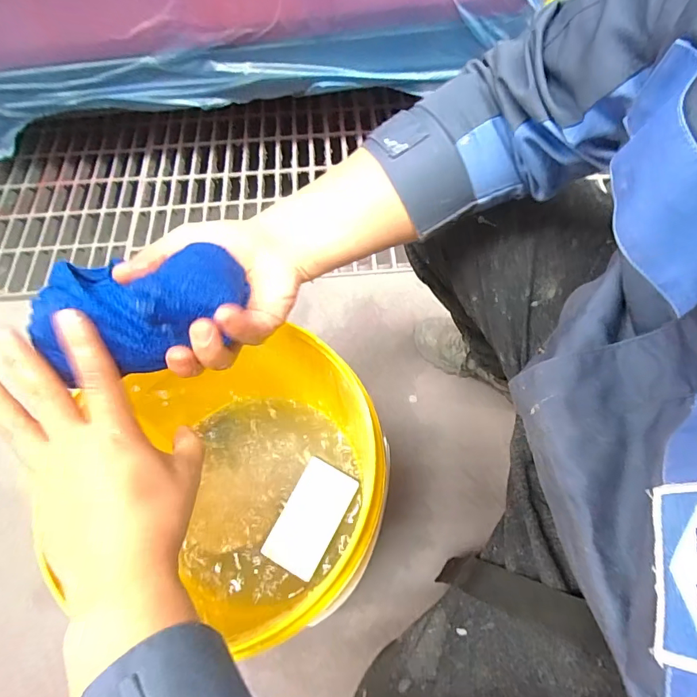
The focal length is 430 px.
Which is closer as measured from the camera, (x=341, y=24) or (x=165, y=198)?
(x=341, y=24)

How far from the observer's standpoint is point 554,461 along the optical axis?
0.226 m

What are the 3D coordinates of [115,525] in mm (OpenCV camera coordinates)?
(-124, 94, 229)

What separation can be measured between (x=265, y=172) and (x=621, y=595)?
1.043 metres

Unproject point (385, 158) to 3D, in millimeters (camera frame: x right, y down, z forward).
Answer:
(27, -141, 319)

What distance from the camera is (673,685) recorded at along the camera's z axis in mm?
144

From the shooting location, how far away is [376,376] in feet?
2.550

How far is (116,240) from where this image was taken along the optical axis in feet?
3.173

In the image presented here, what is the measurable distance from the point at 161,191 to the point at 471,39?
29.42 inches

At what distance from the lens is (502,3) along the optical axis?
749 mm

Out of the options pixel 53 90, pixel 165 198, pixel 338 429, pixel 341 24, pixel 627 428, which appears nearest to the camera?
pixel 627 428

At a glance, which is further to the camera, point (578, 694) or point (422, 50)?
point (422, 50)

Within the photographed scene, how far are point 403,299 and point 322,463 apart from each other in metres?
0.392

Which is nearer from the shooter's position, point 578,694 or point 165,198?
point 578,694

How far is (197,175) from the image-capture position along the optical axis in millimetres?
1040

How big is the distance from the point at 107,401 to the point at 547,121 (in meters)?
0.317

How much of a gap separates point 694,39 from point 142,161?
1.161 meters

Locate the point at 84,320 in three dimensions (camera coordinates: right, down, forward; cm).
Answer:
(-15.7, -1.7, 25.6)

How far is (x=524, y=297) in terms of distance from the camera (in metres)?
0.417

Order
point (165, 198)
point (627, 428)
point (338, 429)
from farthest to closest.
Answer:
point (165, 198), point (338, 429), point (627, 428)

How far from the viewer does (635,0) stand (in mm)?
207

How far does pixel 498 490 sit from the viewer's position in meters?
0.684

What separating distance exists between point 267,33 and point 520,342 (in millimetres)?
724
